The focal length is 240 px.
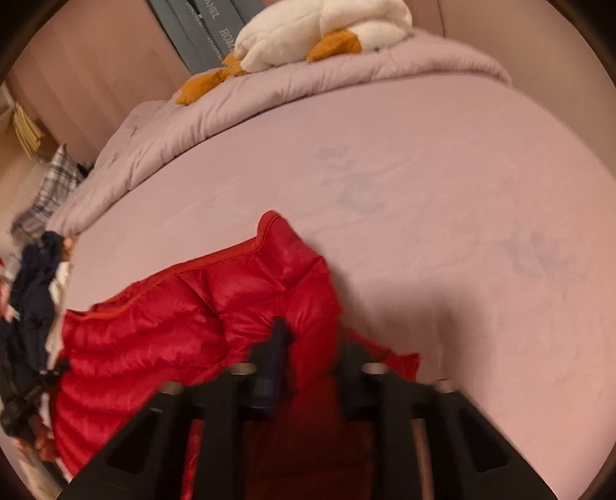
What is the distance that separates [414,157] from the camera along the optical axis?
22.8 centimetres

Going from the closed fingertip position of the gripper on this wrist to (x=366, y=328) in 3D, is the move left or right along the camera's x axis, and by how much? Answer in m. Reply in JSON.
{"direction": "right", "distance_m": 0.040}

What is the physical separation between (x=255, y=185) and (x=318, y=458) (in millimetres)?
289

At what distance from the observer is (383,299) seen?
0.548ft

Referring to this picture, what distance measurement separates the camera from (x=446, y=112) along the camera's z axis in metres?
0.26

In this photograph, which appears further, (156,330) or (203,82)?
(203,82)

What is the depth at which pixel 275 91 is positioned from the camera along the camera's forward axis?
15.33 inches

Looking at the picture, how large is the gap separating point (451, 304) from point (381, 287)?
2.16 inches

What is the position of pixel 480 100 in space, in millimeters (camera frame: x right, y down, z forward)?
(300, -284, 254)

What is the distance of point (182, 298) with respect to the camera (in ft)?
0.46

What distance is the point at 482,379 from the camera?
0.11 m

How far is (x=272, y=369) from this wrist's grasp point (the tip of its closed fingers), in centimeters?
4.8

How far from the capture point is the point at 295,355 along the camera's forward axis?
0.10 meters

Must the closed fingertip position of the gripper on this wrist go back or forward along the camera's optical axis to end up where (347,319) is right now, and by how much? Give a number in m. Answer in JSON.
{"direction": "forward", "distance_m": 0.039}

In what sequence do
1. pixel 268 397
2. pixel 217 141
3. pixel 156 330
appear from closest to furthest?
pixel 268 397, pixel 156 330, pixel 217 141

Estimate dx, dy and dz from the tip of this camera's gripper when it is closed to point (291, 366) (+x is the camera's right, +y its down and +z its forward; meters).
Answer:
(-0.008, 0.009, -0.031)

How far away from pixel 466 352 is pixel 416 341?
0.126 ft

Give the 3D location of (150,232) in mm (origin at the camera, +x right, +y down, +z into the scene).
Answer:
(-262, -54, 333)

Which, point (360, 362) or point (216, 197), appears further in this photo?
point (216, 197)

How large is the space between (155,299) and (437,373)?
0.20 m

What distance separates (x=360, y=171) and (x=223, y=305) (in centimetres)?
19.6

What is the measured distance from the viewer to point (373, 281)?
0.18m

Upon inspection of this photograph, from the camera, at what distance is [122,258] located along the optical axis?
33.3 cm

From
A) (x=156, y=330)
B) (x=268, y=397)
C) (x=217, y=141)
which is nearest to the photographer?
(x=268, y=397)

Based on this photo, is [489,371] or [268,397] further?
[489,371]

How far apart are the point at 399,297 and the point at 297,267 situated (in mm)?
78

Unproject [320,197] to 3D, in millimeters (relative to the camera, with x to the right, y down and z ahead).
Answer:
(14, -69, 239)
